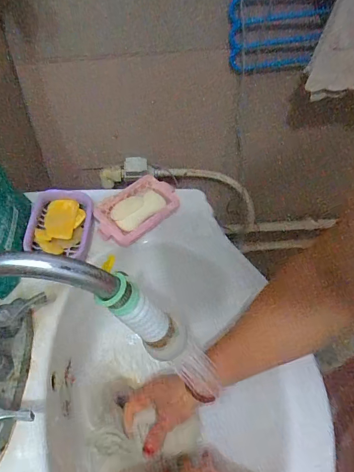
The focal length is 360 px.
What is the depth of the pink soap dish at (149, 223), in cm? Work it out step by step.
Edges: (101, 233), (172, 186)
Physical size ≈ 14.0 cm
Apparent size = √((172 - 101)² + (233 - 186)²) = 85 px
Depth = focal length × physical size / apparent size = 360 × 14.0 / 85 = 59.3 cm
